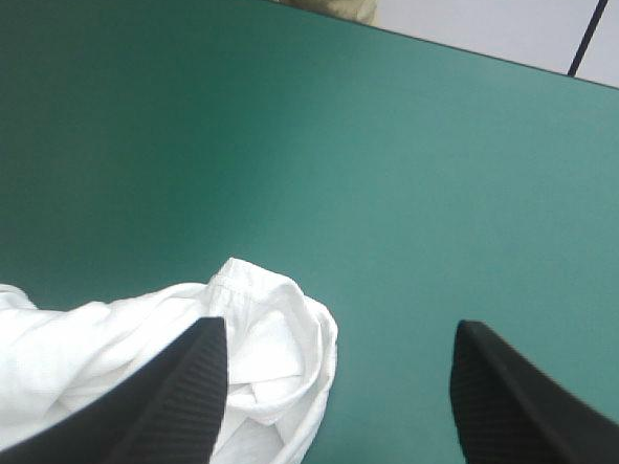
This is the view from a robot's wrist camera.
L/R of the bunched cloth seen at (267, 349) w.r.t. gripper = left
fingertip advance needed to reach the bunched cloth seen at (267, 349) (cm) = 15
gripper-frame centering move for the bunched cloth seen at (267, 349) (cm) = 4 left and 10 down
